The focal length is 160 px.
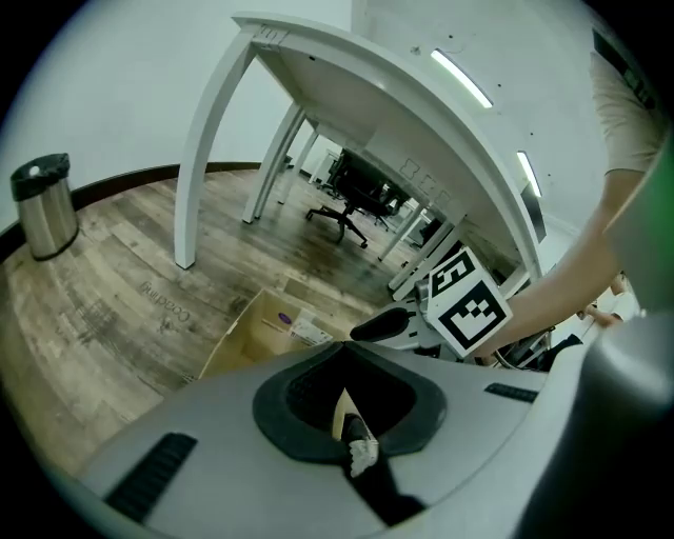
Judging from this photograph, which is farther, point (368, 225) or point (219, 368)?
point (368, 225)

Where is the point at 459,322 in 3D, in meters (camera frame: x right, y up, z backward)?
(0.104, -0.049, -0.114)

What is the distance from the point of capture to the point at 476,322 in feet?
0.36

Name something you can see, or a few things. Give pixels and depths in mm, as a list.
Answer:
- box [251, 339]: 408 mm

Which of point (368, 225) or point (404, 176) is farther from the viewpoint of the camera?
point (368, 225)

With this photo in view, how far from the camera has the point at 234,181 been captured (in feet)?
3.84

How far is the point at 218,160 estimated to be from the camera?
3.545 ft

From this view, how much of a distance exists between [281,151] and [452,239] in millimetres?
1119

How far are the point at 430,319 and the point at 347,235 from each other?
1.59 m

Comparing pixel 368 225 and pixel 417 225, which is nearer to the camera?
pixel 368 225

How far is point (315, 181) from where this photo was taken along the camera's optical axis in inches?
128.12

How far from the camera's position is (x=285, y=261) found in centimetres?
79.1

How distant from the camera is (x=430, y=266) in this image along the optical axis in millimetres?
981

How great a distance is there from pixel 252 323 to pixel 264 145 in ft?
7.28

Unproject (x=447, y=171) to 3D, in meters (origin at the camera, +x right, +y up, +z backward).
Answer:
(0.403, 0.355, -0.475)

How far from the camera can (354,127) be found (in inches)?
23.20

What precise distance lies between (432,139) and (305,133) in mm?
3073

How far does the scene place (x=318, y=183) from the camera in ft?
10.76
